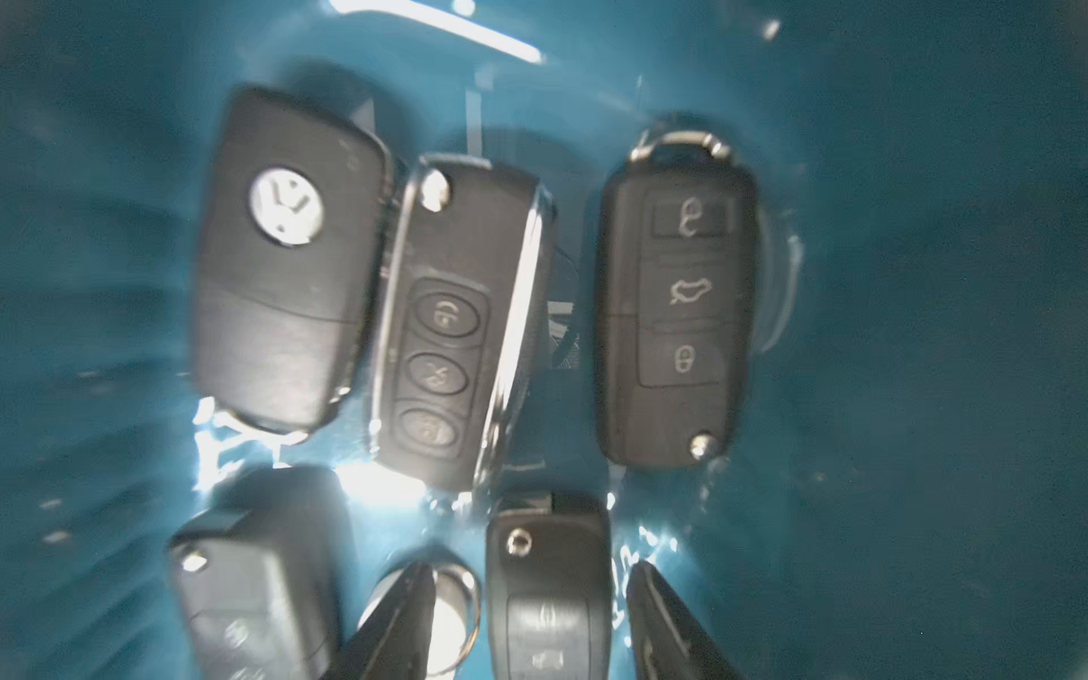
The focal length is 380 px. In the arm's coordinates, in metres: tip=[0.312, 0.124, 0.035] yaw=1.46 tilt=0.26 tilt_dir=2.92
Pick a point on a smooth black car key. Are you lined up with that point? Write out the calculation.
Smooth black car key: at (551, 595)
Going straight down, the gripper lands at: (529, 568)
Error right in the image: about 0.006 m
Error up in the image: about -0.007 m
Image right, in the arm's axes = (cos(yaw), sin(yaw)) = (cos(1.46), sin(1.46)) = (0.111, 0.994)
Image up, in the arm's axes = (-sin(yaw), cos(yaw)) = (-0.994, 0.111)
Move = error right * image right + error up * image up = 0.006 * (0.111, 0.994) + (-0.007) * (-0.994, 0.111) = (0.008, 0.005) m
Target = tip + move = (0.312, 0.124) + (0.008, 0.005) = (0.320, 0.129) m
Length of the move = sqrt(0.008^2 + 0.005^2) = 0.009 m
Lined up (within 0.02 m)? 0.009 < 0.02, so yes
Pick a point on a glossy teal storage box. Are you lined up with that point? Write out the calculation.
Glossy teal storage box: at (942, 293)
Going straight down, the gripper lands at: (529, 568)
Error right in the image: about 0.070 m
Error up in the image: about 0.067 m
Image right, in the arm's axes = (cos(yaw), sin(yaw)) = (cos(1.46), sin(1.46)) = (0.111, 0.994)
Image up, in the arm's axes = (-sin(yaw), cos(yaw)) = (-0.994, 0.111)
Move = error right * image right + error up * image up = 0.070 * (0.111, 0.994) + 0.067 * (-0.994, 0.111) = (-0.059, 0.077) m
Target = tip + move = (0.312, 0.124) + (-0.059, 0.077) = (0.253, 0.201) m
Length of the move = sqrt((-0.059)^2 + 0.077^2) = 0.097 m
Lined up (within 0.02 m)? 0.097 >= 0.02, so no
